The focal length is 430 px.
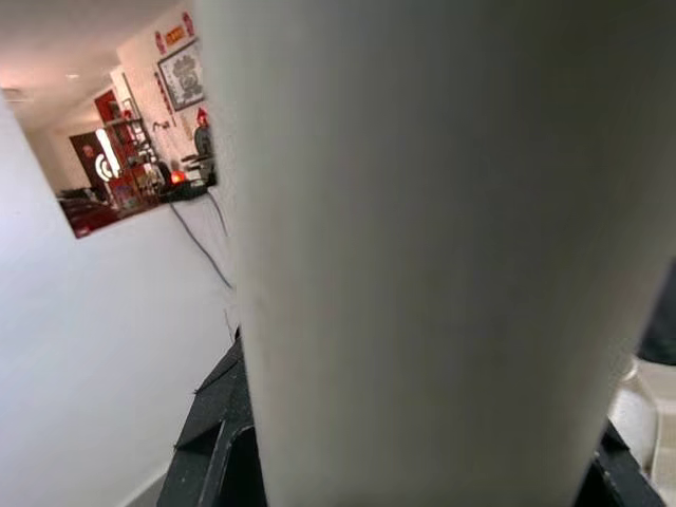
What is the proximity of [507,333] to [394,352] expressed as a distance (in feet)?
0.045

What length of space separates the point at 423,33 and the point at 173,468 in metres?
0.069

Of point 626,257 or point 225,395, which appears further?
point 225,395

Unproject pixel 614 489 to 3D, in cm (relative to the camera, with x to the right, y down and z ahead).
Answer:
(3.9, 3.5, 6.2)

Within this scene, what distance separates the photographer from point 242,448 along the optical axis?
0.066m

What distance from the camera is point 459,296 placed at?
0.050 meters

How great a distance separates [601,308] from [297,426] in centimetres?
4.3

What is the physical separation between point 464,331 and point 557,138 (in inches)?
0.93

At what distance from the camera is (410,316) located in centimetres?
5.1

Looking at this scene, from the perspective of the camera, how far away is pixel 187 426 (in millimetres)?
73

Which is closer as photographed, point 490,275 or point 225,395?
point 490,275

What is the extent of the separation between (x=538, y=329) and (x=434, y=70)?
3.2 centimetres

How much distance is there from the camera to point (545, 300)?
50mm

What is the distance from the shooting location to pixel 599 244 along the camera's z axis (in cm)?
4.9

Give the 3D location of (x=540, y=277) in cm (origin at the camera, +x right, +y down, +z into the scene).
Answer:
(2.3, 0.3, 4.9)

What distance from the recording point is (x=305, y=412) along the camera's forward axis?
6.1 cm

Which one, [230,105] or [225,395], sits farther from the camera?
[225,395]

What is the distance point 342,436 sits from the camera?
0.197ft

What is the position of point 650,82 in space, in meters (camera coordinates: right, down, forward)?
(0.031, -0.017, 0.044)

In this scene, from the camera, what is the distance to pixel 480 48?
0.043 m
